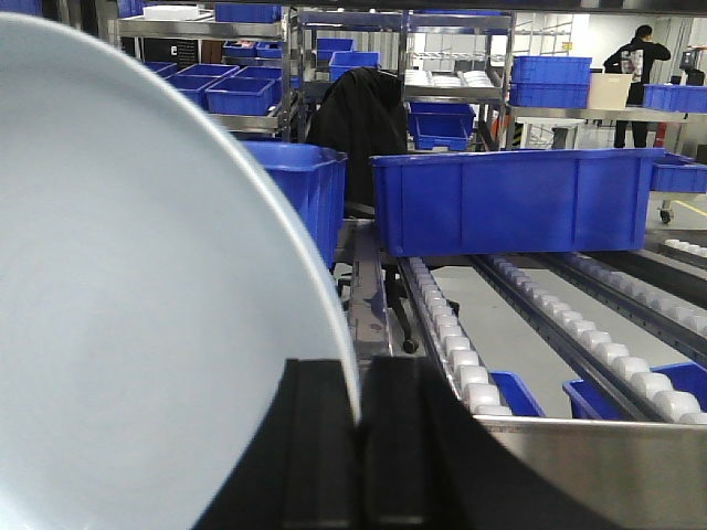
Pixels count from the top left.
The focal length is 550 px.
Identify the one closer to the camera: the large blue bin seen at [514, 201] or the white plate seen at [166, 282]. The white plate.
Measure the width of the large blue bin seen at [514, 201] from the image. 0.169 metres.
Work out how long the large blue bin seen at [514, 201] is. 0.434 metres.
